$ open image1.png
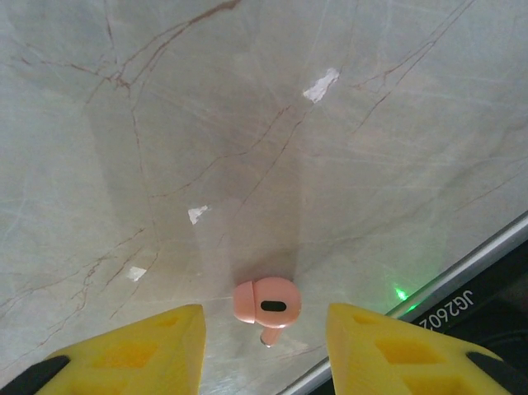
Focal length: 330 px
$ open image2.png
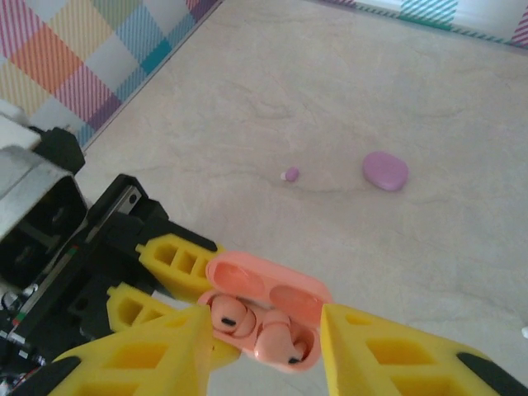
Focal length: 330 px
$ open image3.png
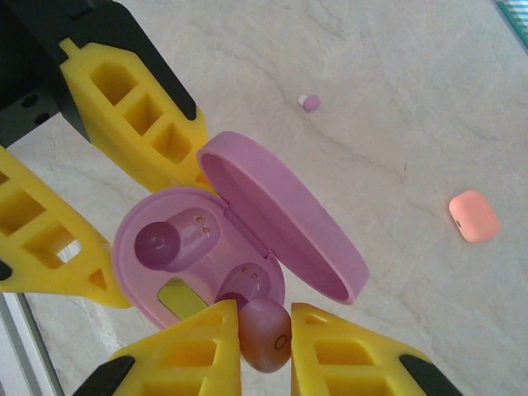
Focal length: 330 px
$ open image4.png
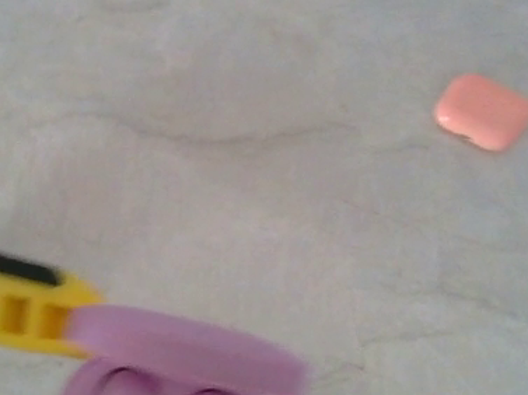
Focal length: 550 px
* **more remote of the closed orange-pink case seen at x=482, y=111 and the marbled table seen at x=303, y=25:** the marbled table
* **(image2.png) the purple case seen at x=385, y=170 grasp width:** 59 millimetres
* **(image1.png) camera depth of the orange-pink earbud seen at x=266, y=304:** 96 millimetres
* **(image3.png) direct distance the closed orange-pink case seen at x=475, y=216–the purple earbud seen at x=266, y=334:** 391 millimetres
